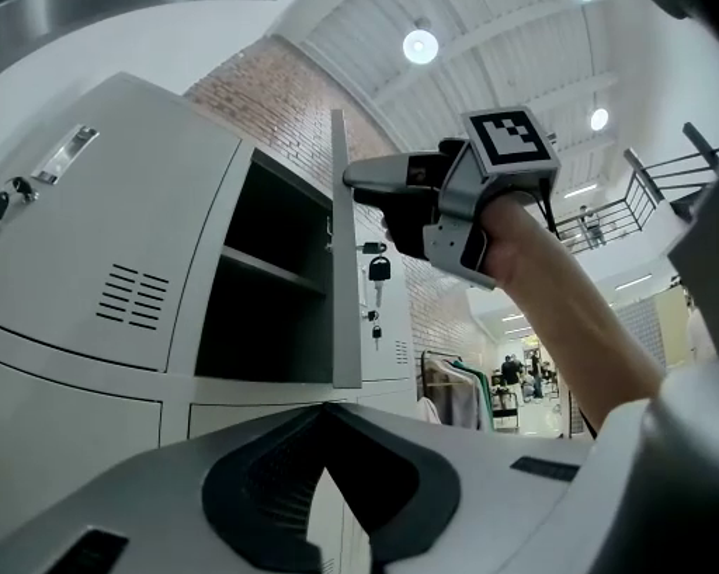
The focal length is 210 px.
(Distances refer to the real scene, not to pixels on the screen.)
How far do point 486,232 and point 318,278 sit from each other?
387mm

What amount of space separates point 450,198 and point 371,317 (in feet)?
1.103

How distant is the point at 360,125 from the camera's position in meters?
2.505

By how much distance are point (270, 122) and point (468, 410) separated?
2.150 m

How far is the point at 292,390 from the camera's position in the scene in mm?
276

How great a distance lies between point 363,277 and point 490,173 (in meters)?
0.396

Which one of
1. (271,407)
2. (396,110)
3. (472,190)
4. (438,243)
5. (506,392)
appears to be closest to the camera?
(472,190)

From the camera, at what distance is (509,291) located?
6.98 inches

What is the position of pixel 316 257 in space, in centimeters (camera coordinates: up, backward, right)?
(7.5, -52.1, -10.6)

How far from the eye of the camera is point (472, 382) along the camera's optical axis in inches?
48.04

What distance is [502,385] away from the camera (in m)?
4.698

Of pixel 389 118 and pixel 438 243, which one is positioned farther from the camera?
pixel 389 118

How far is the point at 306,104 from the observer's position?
5.012 ft

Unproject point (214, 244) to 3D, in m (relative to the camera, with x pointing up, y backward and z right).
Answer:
(0.059, -0.242, -0.192)

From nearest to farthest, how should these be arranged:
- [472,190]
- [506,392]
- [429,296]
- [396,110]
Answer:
[472,190], [429,296], [396,110], [506,392]

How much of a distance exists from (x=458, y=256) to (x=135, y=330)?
1.026ft

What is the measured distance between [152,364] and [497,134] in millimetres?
378

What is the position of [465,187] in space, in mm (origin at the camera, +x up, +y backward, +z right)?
(76, -151, 83)

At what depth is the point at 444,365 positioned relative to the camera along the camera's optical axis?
1315 mm

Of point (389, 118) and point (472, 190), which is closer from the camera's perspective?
point (472, 190)

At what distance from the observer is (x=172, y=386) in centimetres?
15.6

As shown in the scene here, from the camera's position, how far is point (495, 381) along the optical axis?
16.644 ft

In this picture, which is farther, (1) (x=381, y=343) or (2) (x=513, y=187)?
(1) (x=381, y=343)
